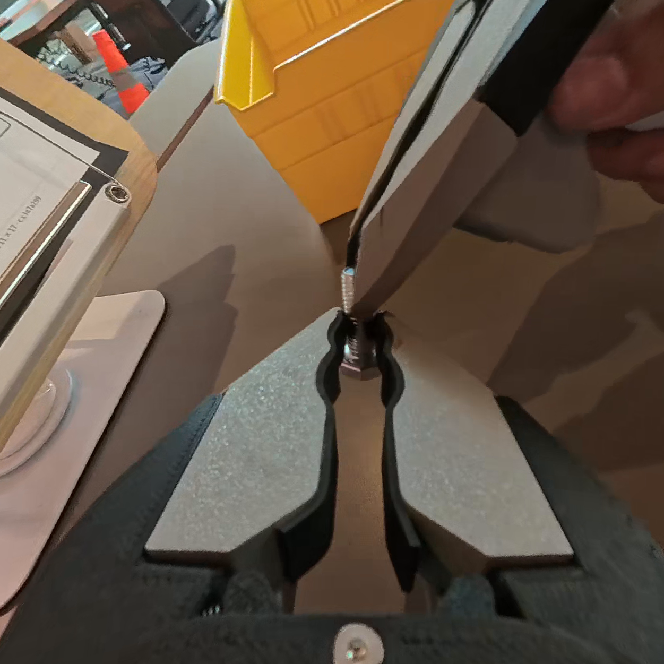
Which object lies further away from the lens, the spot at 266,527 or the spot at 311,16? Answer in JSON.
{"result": "spot at 311,16"}
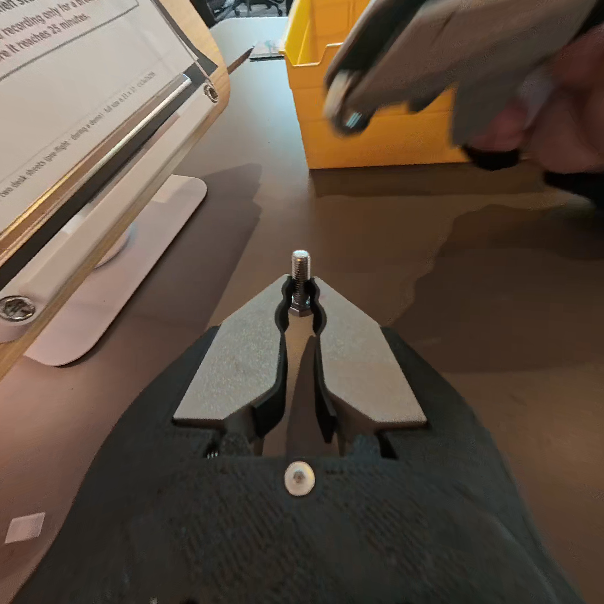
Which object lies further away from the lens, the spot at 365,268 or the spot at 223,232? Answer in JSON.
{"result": "spot at 223,232"}
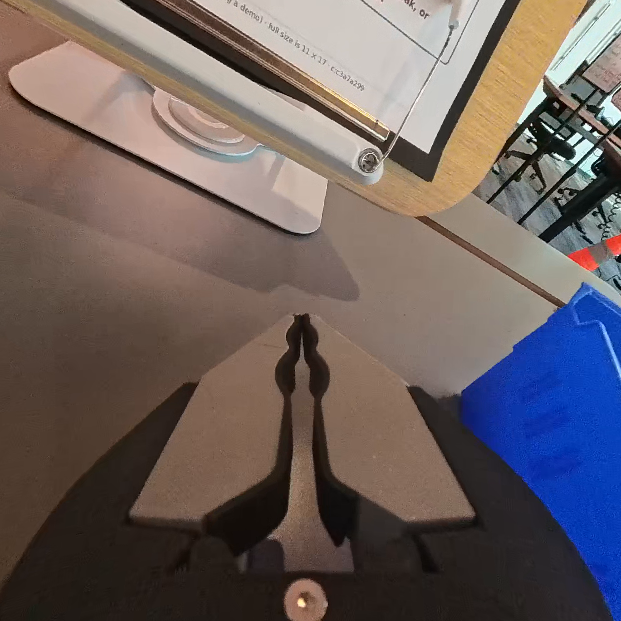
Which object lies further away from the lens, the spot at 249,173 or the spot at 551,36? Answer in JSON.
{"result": "spot at 249,173"}
